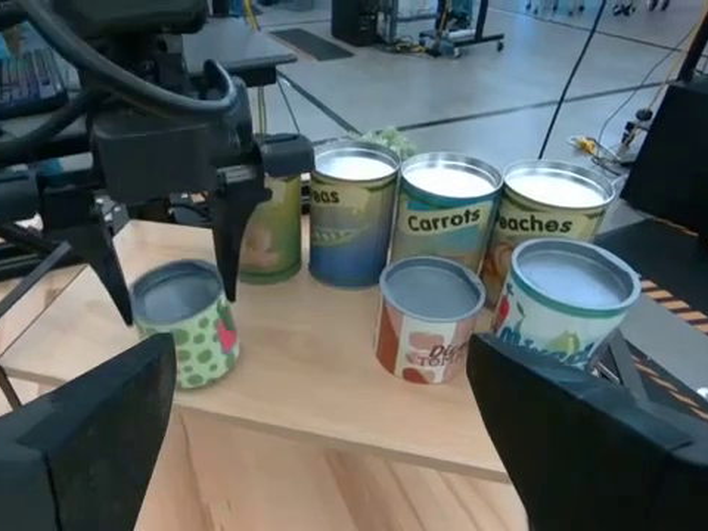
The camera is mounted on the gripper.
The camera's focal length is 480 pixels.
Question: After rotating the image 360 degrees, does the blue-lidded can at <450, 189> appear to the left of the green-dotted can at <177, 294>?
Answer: no

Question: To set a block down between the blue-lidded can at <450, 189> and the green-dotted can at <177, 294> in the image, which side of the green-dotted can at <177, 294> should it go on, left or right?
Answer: right

